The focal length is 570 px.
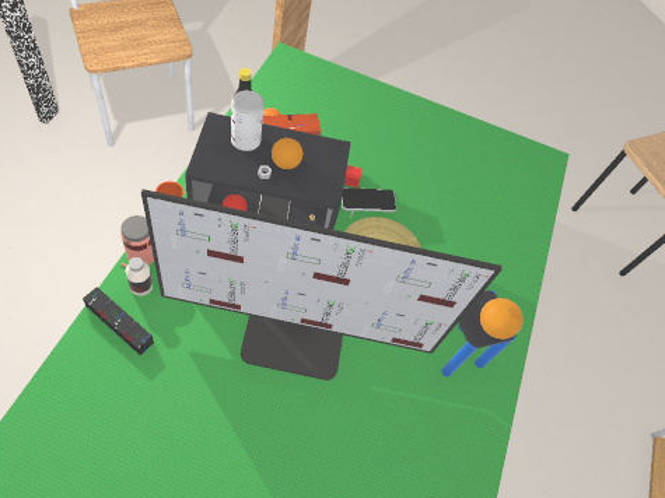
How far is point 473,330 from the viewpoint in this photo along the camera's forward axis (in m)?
1.189

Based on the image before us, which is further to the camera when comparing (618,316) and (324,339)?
(618,316)

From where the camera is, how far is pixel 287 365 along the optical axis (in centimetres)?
125.2

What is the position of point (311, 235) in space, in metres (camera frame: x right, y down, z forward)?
(-0.035, -0.022, 0.940)

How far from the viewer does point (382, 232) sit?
1490mm

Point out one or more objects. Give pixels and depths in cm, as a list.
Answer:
- can [247,121]: 116.5 cm
- box [118,321]: 120.9 cm
- phone [368,199]: 153.9 cm
- monitor [307,283]: 107.4 cm

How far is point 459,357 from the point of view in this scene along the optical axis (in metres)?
1.223

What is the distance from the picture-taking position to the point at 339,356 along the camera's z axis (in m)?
1.286

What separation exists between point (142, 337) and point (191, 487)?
0.320 metres

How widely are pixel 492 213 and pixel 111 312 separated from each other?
3.353 feet

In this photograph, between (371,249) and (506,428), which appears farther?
(506,428)

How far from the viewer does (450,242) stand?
1516 millimetres

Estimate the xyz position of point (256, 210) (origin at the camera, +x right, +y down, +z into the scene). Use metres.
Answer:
(-0.194, -0.099, 1.453)

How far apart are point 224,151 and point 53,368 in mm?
584

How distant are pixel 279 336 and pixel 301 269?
0.305 metres

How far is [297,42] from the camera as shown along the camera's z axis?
2.649 metres

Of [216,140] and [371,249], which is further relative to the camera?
[216,140]

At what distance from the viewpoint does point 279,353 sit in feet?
4.148
